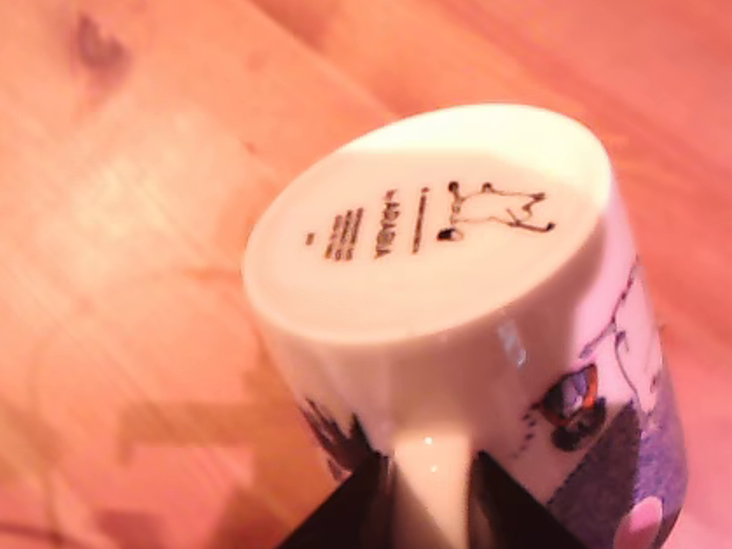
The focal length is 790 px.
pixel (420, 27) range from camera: 0.322 metres
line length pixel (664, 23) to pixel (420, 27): 0.094 metres
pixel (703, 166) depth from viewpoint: 0.285 metres
